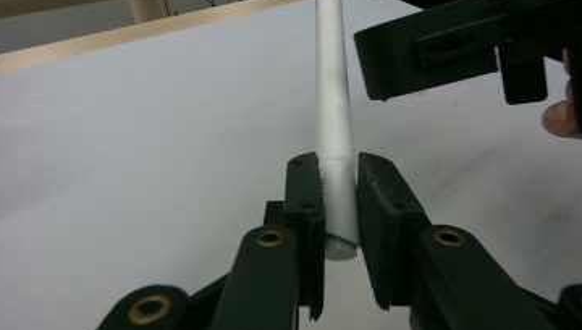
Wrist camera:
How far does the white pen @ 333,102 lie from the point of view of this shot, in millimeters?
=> 111 mm.
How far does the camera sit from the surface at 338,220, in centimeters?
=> 8.8 cm.
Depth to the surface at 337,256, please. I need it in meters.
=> 0.088 m.
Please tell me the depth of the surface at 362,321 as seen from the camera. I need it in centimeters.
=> 16.6 cm.
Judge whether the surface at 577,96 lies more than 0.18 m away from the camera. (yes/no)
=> No.
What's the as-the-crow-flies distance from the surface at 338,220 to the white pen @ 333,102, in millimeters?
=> 41 mm.
